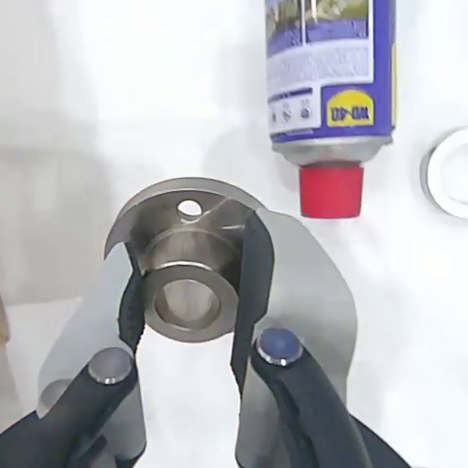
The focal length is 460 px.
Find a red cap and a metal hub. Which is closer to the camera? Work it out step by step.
Red cap: pixel (330, 188), depth ≈ 24.3 cm
Metal hub: pixel (183, 226), depth ≈ 13.1 cm
Depths: 13.1 < 24.3
Closer: metal hub
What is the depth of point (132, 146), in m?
0.317
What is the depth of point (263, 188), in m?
0.300
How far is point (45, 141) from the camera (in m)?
0.332
